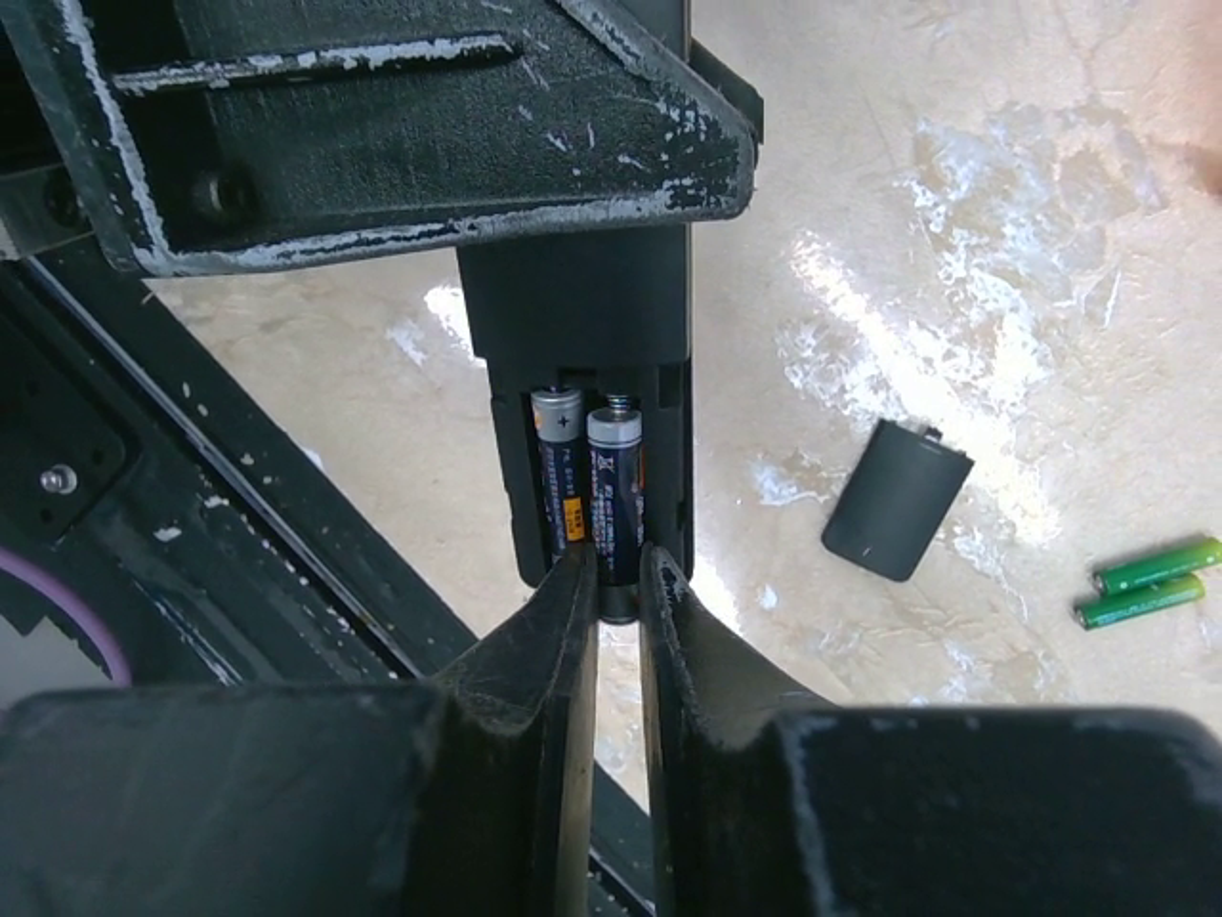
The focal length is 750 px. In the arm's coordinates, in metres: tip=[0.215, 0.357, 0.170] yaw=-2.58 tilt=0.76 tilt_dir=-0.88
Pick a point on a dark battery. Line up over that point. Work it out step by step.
Dark battery: at (613, 428)
Where the gripper would land: (619, 560)
Offset right in the image ≈ 0.002 m
Offset up in the image ≈ 0.027 m
Image right, in the arm's axes = (cos(yaw), sin(yaw)) = (cos(-2.58), sin(-2.58)) = (-0.846, -0.533)
Image up, in the arm's axes = (-sin(yaw), cos(yaw)) = (0.533, -0.846)
Move = offset right × image right + offset up × image up = 0.002 × (-0.846, -0.533) + 0.027 × (0.533, -0.846) = (0.013, -0.024) m
Goal = tip + move = (0.215, 0.357) + (0.013, -0.024) = (0.228, 0.333) m
Length of the move = √(0.013² + (-0.024)²) = 0.027 m
Lined up already (within 0.02 m)? 0.027 ≥ 0.02, so no
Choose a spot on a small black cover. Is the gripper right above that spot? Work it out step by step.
Small black cover: at (905, 482)
Where the gripper would land: (619, 560)
Offset right in the image ≈ 0.090 m
Offset up in the image ≈ -0.005 m, ignoring height (the point only appears above the landing spot because of the viewpoint)
Image right, in the arm's axes = (cos(yaw), sin(yaw)) = (cos(-2.58), sin(-2.58)) = (-0.846, -0.533)
Image up, in the arm's axes = (-sin(yaw), cos(yaw)) = (0.533, -0.846)
Move = offset right × image right + offset up × image up = 0.090 × (-0.846, -0.533) + (-0.005) × (0.533, -0.846) = (-0.079, -0.044) m
Goal = tip + move = (0.215, 0.357) + (-0.079, -0.044) = (0.136, 0.313) m
Length of the move = √((-0.079)² + (-0.044)²) = 0.090 m
Lined up (within 0.02 m)? 0.090 ≥ 0.02, so no
